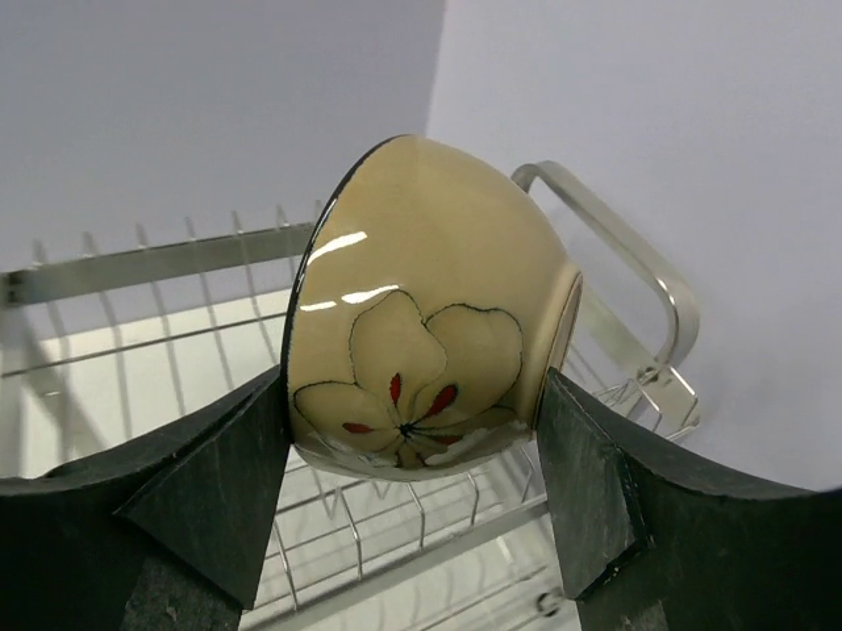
### Does the beige bowl @ (x=437, y=289) surpass 0.1 metres in width?
No

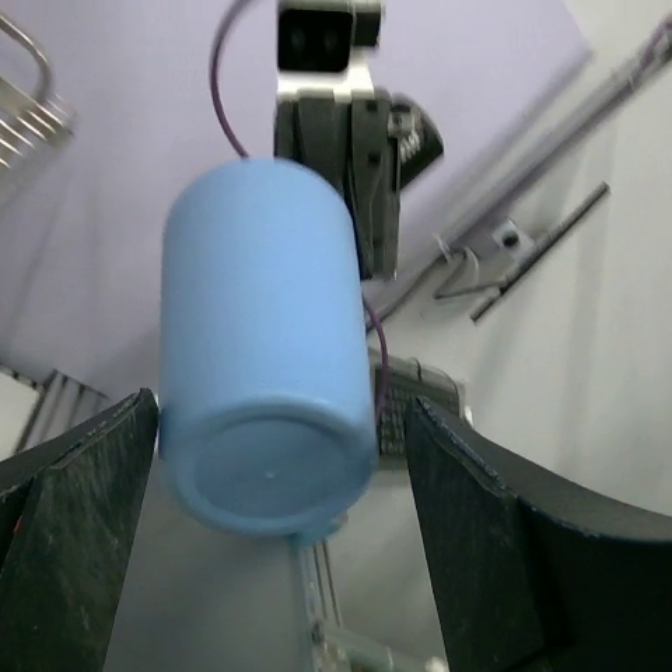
### Does the light blue tumbler @ (x=269, y=437) surpass 0.2 metres in width?
No

